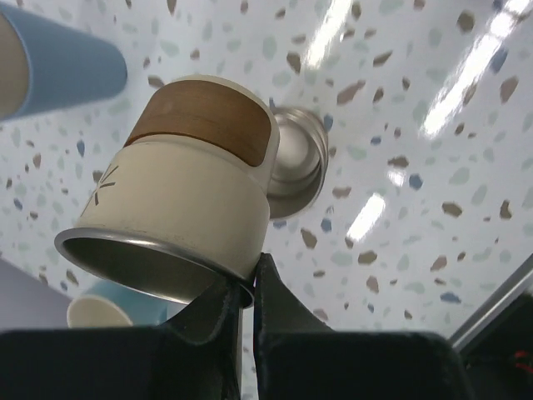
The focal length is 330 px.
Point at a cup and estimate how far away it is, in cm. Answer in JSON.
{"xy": [110, 304], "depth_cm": 32.0}
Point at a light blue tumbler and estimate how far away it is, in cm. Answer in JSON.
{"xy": [71, 68], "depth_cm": 26.6}
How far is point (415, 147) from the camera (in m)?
0.31
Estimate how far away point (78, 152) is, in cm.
39.3
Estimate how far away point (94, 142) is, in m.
0.38
